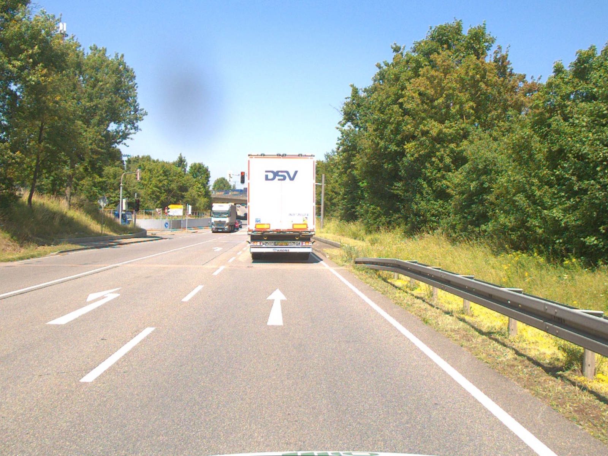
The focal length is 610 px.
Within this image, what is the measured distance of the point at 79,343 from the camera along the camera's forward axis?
299 inches

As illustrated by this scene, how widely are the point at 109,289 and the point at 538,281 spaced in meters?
9.58

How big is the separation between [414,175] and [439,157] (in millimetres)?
2866

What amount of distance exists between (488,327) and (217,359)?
404 cm

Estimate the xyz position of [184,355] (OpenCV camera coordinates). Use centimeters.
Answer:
(-136, 138, 699)

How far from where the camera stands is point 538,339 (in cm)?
815

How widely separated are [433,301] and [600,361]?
5696 mm

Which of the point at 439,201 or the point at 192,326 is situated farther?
the point at 439,201

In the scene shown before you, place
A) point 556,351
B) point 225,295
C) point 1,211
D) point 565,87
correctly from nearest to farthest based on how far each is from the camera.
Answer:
point 556,351
point 225,295
point 565,87
point 1,211

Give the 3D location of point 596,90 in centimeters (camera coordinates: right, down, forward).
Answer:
(644, -290, 1359)

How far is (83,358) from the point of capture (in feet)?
22.4

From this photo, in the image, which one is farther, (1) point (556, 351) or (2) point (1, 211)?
(2) point (1, 211)

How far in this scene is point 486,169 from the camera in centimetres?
2150

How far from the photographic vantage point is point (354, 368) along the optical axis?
6.48 m

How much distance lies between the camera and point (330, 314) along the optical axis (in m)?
10.4

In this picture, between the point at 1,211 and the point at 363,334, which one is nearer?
the point at 363,334

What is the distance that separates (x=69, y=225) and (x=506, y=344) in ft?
121

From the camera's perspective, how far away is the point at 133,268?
19.7 metres

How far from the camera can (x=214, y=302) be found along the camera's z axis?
460 inches

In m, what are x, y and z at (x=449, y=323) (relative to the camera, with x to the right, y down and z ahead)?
(2.17, 1.36, 9.19)

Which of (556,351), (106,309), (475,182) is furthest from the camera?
(475,182)

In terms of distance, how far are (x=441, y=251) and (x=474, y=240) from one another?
1840 millimetres

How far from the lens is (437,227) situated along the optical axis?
2777 cm
